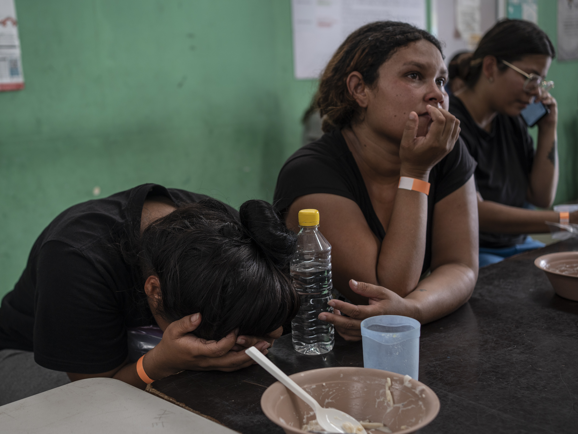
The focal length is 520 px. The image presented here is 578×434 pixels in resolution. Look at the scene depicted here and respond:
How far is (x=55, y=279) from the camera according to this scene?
101 cm

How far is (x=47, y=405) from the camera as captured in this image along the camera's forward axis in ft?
2.69

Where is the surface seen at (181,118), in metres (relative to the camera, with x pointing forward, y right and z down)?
(2.72, -0.56, -0.51)

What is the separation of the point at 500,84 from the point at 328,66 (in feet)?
3.07

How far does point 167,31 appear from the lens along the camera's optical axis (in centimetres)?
261

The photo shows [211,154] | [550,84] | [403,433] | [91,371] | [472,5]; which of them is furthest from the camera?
[472,5]

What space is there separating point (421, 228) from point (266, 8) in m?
2.18

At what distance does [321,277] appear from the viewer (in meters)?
1.12

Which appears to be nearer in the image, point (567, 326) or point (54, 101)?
point (567, 326)

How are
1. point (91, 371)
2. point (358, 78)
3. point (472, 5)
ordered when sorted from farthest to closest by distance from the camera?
point (472, 5) → point (358, 78) → point (91, 371)

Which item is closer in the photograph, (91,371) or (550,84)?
(91,371)

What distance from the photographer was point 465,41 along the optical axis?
4.46m

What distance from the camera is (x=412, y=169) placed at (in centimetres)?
129

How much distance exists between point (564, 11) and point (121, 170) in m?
4.90

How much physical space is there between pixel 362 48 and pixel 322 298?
0.69 meters

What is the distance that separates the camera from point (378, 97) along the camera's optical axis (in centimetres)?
137

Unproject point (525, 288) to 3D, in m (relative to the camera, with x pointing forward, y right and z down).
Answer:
(1.33, 0.59, 0.18)

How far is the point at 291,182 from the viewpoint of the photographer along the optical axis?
136 centimetres

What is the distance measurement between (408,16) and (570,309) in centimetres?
316

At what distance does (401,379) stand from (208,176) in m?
2.27

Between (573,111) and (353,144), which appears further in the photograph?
(573,111)

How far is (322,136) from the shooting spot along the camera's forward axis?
152cm

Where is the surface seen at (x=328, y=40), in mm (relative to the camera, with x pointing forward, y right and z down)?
(3341, 252, -1119)
